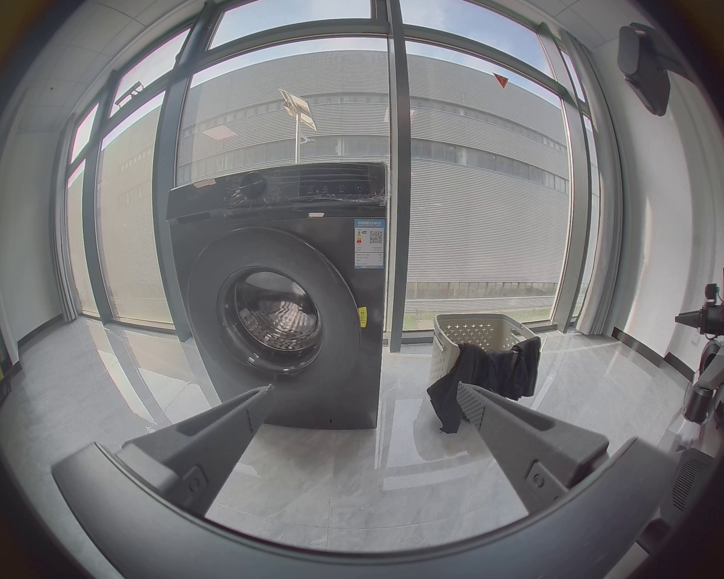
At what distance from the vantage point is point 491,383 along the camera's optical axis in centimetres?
53.0

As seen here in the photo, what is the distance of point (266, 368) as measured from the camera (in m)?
0.513

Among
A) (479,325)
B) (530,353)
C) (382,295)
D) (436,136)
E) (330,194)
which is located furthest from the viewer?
(436,136)

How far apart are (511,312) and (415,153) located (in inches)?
49.86

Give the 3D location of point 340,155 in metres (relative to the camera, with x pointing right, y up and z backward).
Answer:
(-0.110, 0.706, -0.897)

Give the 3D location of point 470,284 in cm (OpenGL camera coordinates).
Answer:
(69.2, 3.4, -115.2)

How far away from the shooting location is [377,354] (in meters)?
0.503

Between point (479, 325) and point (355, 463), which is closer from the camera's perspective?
point (355, 463)

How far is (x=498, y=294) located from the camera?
3.877 feet

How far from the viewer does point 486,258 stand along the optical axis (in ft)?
3.605

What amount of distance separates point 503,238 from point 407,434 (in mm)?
1225

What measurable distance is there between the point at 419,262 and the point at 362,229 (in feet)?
2.519

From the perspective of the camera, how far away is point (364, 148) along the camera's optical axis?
88.9 centimetres

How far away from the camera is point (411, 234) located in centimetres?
104.9

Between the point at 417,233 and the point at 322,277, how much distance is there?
2.676 feet

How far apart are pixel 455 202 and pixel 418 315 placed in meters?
0.713

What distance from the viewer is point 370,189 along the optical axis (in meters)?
0.373

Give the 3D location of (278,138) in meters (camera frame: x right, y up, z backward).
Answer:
(-0.450, 0.825, -0.850)

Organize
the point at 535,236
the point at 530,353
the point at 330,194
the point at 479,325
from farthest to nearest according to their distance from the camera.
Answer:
the point at 535,236
the point at 479,325
the point at 530,353
the point at 330,194

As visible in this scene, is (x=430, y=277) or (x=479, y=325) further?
(x=430, y=277)

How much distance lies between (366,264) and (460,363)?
1.359 ft

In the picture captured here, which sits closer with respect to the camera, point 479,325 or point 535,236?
point 479,325

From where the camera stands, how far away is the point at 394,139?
31.44 inches
